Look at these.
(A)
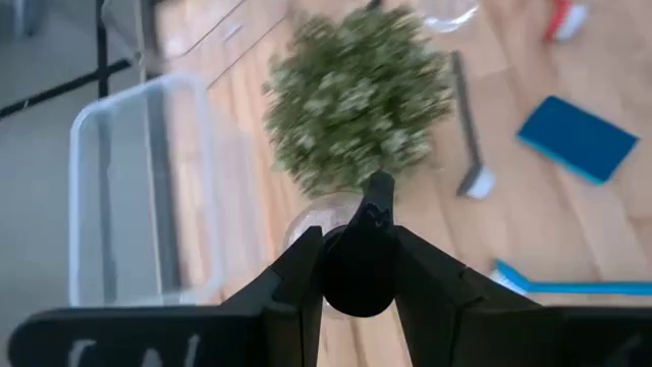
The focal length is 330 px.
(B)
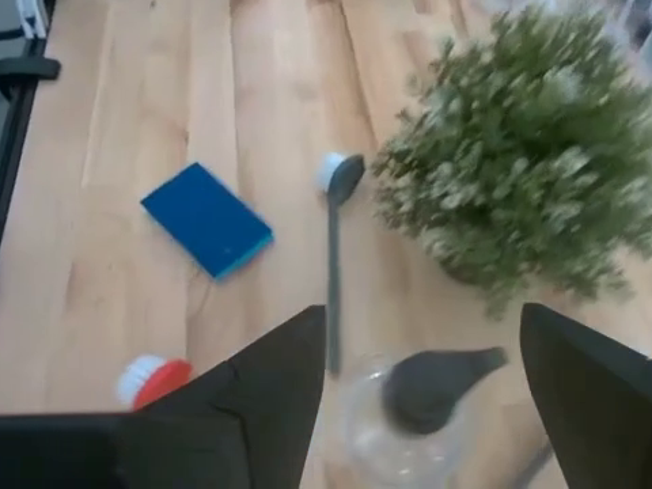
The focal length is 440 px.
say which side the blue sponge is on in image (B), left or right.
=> left
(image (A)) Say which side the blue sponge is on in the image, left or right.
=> right
